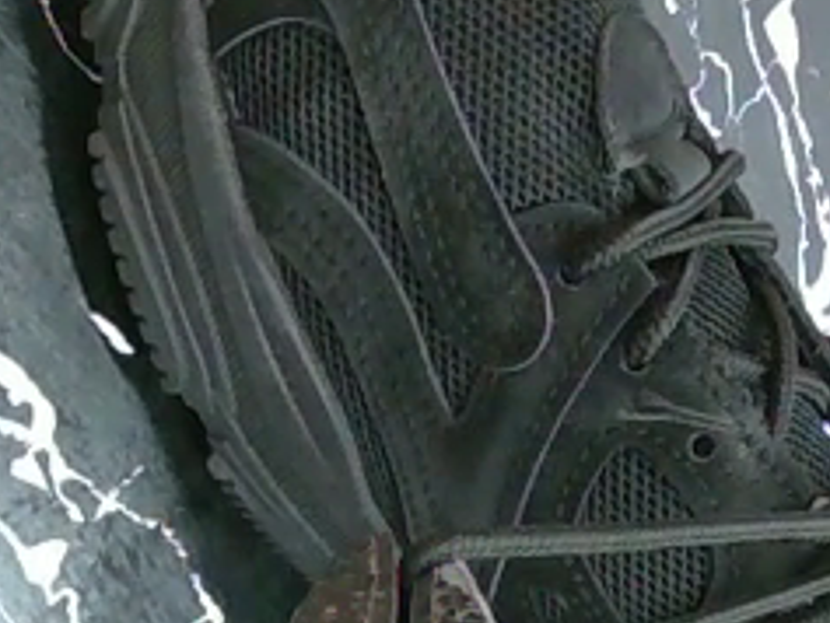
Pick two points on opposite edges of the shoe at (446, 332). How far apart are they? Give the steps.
True size ≈ 9.6 cm
Opposite edges: (230, 484), (712, 148)
Size in pixels = √((712 − 230)² + (484 − 148)²) = 588 px
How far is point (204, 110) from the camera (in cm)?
19.5
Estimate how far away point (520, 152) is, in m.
0.192
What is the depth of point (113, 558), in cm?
23.4
